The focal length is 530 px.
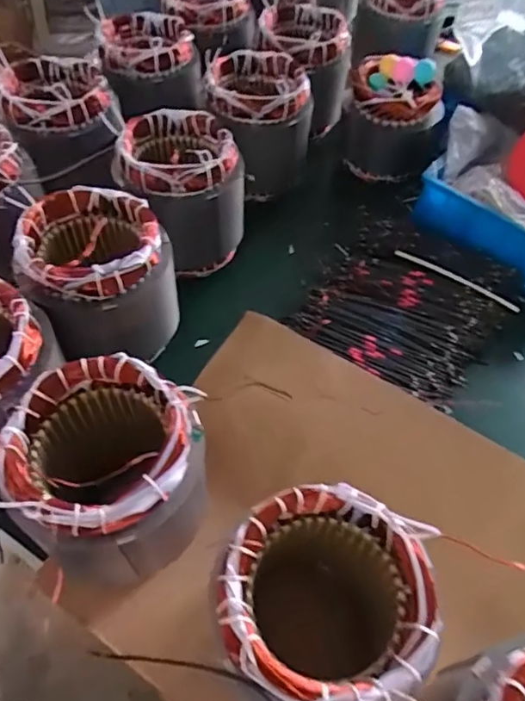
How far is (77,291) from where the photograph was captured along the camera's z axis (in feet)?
1.694

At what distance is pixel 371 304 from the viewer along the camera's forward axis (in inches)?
26.66

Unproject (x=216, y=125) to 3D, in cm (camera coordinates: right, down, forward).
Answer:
(-5.8, -28.8, 69.0)

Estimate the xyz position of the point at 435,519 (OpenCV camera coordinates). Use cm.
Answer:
(17.9, 17.5, 54.6)

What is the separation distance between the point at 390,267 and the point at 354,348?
17.2 centimetres

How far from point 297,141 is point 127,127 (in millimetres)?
256

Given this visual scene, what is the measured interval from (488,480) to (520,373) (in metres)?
0.199

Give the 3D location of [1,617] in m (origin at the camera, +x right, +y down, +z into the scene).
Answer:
(-0.595, 0.609, 1.221)

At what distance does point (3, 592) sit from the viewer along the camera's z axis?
1250 mm

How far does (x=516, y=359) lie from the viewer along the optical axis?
67.1cm

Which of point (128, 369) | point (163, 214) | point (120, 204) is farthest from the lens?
point (163, 214)

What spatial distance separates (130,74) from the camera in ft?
2.641

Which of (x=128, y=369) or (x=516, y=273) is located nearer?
(x=128, y=369)

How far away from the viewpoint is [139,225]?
57.7cm

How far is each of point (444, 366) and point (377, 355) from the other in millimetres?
80

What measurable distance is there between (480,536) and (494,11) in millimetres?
740

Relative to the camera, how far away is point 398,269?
0.724m

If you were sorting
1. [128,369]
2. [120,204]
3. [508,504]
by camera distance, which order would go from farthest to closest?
[120,204] > [508,504] > [128,369]

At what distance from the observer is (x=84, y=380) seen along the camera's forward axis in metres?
0.451

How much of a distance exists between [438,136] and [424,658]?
2.486 ft

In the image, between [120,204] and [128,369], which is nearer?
[128,369]

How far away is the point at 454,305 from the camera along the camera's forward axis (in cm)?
67.8

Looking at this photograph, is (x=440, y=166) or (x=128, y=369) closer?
(x=128, y=369)
